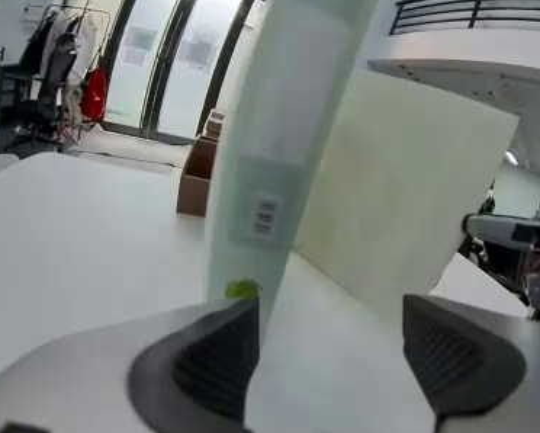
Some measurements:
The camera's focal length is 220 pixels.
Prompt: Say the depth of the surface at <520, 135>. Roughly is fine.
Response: 229 cm

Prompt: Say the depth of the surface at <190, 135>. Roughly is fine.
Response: 317 cm

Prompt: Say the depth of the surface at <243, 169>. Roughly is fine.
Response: 13 cm

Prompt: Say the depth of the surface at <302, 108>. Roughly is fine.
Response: 12 cm

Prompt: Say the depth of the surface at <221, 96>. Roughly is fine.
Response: 299 cm

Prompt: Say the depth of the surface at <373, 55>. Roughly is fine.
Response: 272 cm

